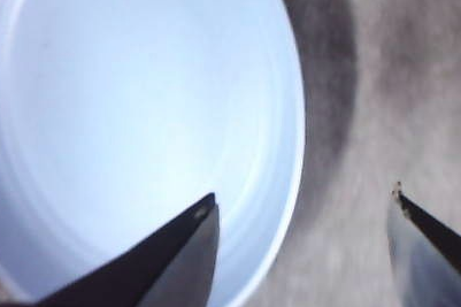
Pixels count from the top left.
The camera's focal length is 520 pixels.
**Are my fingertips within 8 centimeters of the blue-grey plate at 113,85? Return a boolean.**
false

